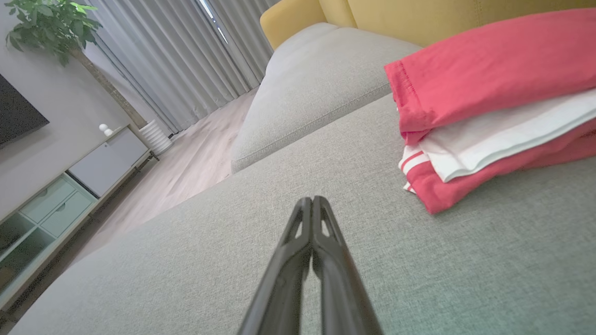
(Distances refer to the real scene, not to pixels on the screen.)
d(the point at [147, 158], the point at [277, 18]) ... 2.20 metres
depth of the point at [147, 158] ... 3.16 metres
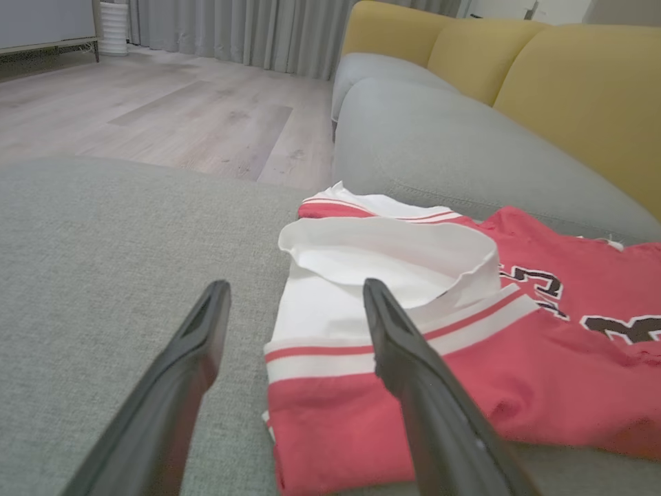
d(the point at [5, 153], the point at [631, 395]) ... 1.51 metres
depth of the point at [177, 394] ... 0.06 metres
